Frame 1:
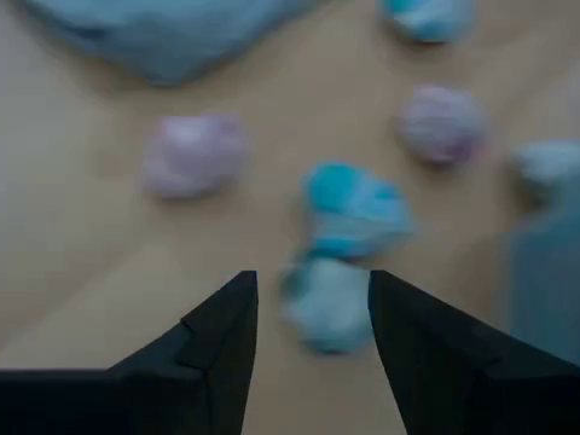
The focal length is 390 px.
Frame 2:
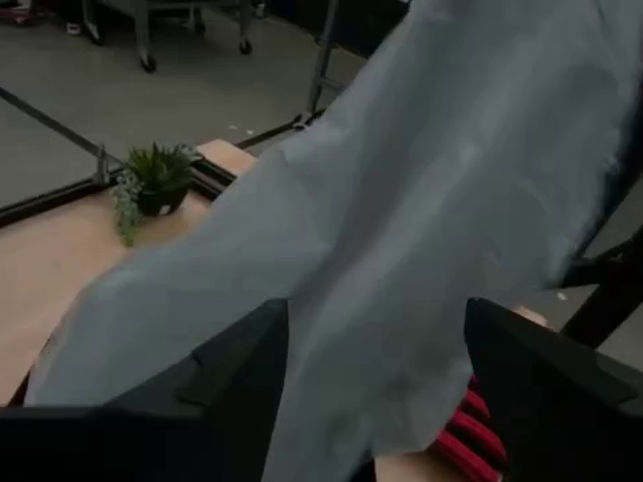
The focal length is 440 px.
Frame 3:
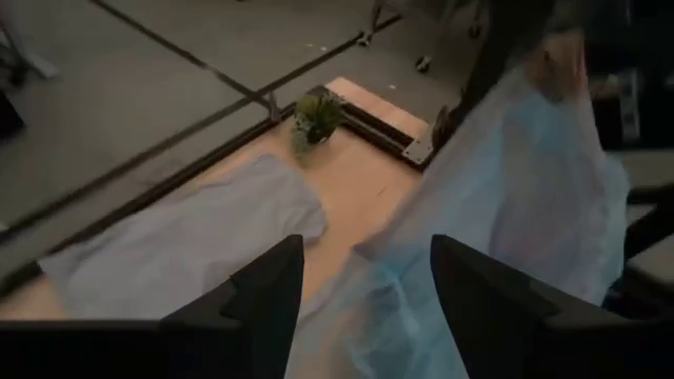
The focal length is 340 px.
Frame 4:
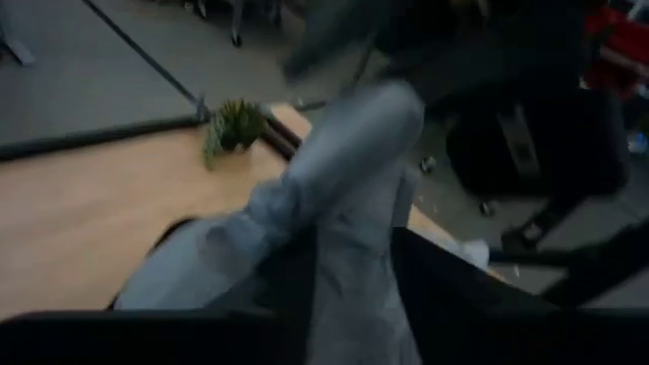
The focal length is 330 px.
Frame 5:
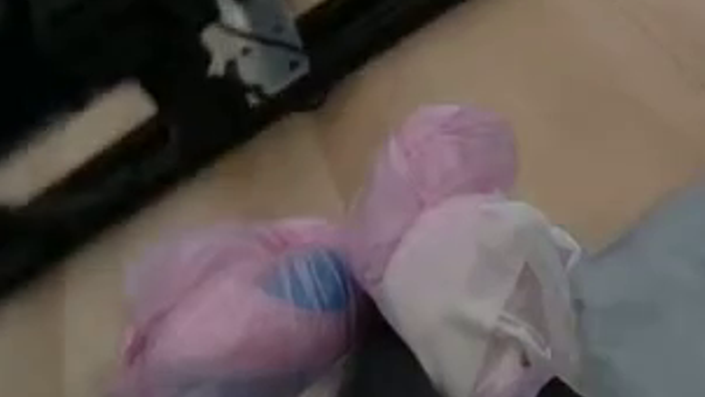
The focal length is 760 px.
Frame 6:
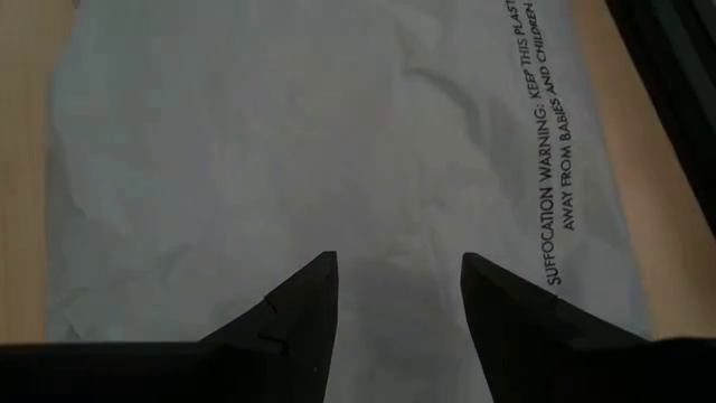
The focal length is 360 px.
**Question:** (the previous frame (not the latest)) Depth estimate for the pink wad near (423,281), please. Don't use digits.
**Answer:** Nine centimetres

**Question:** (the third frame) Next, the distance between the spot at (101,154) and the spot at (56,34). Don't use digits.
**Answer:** One hundred thirty-one centimetres

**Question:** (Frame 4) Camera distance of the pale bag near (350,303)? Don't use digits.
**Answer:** Eleven centimetres

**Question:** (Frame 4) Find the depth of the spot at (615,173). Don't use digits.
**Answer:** Thirteen centimetres

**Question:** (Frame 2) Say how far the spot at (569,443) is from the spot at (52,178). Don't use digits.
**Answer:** Two hundred fifty-five centimetres

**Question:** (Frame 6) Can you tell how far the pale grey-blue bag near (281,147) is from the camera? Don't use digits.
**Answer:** Twenty centimetres

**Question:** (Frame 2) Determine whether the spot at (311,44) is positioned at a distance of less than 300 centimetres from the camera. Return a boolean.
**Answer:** False

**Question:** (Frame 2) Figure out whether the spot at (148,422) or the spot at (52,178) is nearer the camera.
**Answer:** The spot at (148,422)

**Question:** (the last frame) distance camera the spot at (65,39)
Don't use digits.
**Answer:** Twenty-one centimetres

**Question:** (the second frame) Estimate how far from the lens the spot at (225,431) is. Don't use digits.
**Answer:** Seven centimetres

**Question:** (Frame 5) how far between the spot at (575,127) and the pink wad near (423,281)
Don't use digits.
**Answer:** Thirty-four centimetres

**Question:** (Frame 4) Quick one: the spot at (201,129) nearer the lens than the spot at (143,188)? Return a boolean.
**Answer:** False

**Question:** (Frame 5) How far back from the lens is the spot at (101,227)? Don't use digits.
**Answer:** Fifty-nine centimetres

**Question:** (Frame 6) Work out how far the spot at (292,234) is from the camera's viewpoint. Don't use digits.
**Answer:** Nineteen centimetres

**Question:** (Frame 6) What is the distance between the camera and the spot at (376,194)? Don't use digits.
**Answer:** Nineteen centimetres

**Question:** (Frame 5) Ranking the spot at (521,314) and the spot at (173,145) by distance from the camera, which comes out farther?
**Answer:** The spot at (173,145)

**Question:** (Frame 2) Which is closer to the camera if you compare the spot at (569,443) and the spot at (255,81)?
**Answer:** The spot at (569,443)

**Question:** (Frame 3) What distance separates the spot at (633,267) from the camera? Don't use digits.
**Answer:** Sixty-seven centimetres

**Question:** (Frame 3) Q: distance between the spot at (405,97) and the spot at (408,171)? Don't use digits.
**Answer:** One hundred eighty-seven centimetres

